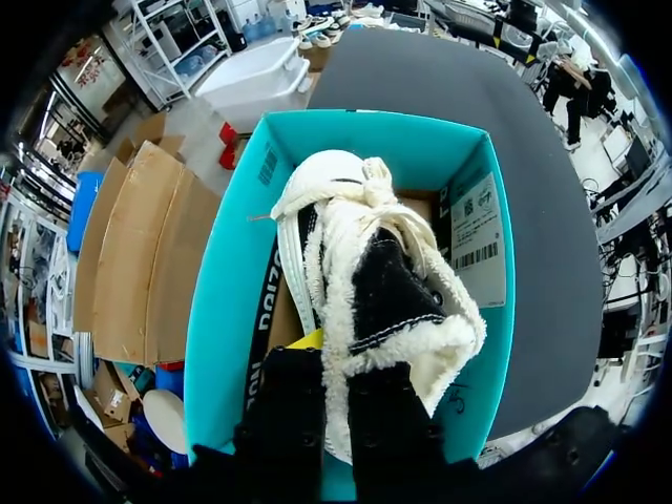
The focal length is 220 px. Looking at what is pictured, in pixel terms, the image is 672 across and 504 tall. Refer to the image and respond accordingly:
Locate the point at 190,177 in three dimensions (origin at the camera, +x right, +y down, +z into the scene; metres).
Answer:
(-0.366, -0.170, 0.443)

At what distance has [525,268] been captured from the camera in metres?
0.248

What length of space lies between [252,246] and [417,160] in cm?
18.9

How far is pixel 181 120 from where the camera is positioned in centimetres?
166.5

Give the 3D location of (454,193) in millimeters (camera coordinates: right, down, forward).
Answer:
(131, -60, 222)

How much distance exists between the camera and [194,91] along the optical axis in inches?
73.43

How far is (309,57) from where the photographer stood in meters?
0.987

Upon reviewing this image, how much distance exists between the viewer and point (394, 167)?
9.26 inches

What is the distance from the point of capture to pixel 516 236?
0.264m

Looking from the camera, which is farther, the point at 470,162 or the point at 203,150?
the point at 203,150

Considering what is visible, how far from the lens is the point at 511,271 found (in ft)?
0.389

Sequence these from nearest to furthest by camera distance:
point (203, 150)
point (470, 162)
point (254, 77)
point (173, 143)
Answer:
point (470, 162) < point (254, 77) < point (173, 143) < point (203, 150)

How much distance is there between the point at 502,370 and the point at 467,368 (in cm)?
4.3

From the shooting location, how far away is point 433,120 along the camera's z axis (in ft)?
0.525

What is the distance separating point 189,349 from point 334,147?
22.7 cm

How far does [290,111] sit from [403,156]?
0.408 ft

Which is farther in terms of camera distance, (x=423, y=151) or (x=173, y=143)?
(x=173, y=143)
